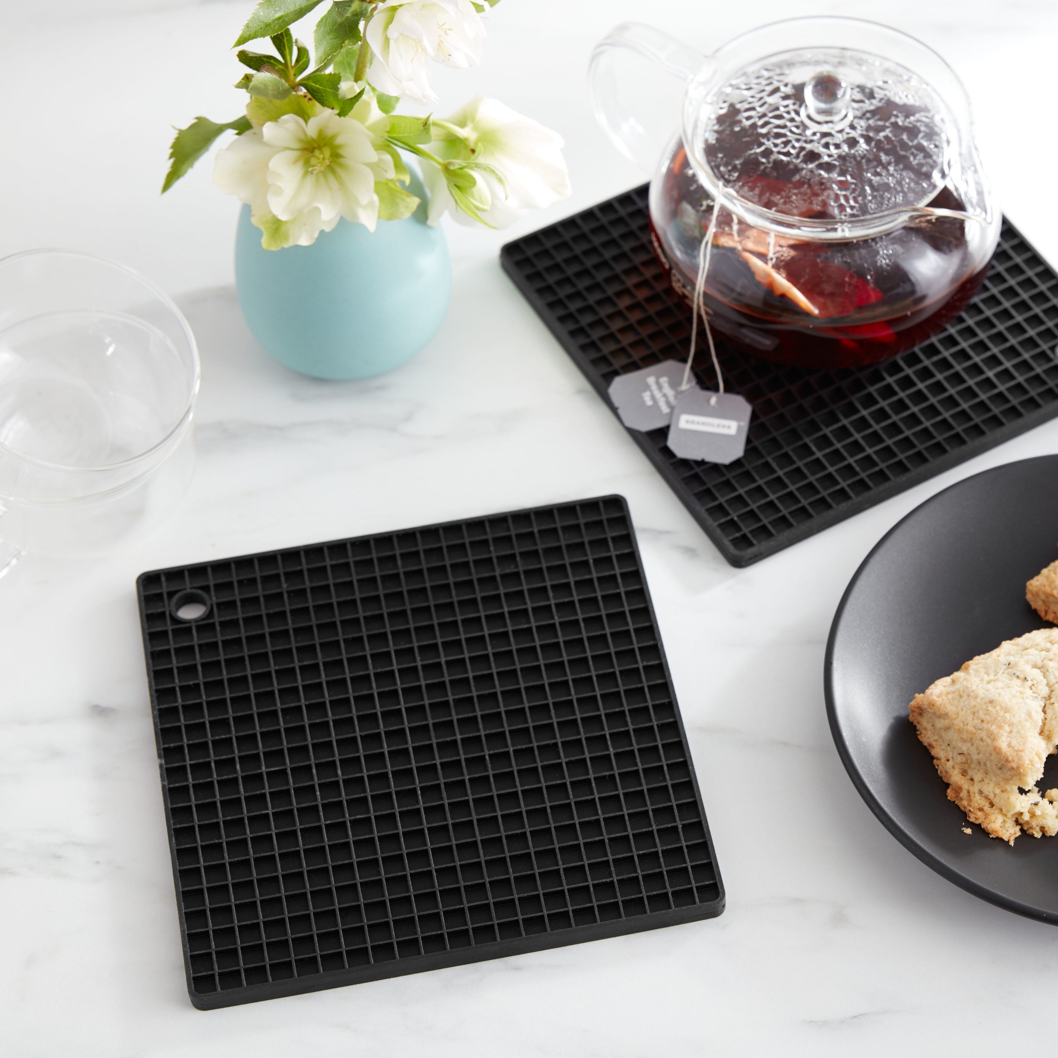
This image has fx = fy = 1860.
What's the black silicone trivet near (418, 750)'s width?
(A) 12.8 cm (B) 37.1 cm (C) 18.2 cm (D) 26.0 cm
C
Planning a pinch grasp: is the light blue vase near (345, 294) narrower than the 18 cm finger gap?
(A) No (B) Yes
B
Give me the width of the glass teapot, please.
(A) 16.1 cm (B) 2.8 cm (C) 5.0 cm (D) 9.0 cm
A
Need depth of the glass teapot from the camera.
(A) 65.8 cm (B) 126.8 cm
A
